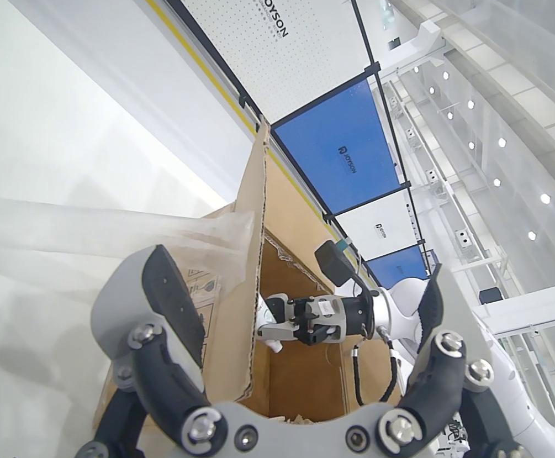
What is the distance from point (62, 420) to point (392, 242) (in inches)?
163.12

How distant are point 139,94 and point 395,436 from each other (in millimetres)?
1727

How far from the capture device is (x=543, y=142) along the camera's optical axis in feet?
13.759

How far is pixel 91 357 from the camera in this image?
0.281m

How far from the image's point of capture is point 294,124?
256.8cm

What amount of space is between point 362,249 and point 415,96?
5.116 meters

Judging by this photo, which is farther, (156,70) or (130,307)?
(156,70)

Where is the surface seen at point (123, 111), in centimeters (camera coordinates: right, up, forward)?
(-24.5, 18.7, 44.9)

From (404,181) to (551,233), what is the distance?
13.256ft

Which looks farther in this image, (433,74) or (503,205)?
(433,74)

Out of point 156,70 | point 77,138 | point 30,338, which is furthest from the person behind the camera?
point 156,70

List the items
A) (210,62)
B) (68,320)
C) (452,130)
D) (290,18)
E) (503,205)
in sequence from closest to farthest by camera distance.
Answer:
(68,320) → (290,18) → (210,62) → (503,205) → (452,130)

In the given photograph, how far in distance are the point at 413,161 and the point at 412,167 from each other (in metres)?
0.158

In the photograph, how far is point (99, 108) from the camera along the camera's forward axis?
1.354 feet

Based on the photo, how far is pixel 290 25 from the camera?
77.61 inches

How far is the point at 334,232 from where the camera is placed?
3767 millimetres

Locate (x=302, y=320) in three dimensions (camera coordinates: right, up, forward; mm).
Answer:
(35, -128, 360)

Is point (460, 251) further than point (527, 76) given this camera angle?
Yes

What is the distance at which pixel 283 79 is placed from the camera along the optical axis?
2.267 m

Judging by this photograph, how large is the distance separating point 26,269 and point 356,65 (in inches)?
96.43

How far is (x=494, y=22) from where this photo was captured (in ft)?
15.040

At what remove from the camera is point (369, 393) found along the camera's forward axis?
16.25 inches

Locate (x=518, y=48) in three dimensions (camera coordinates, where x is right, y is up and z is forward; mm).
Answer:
(4301, 3291, 4274)
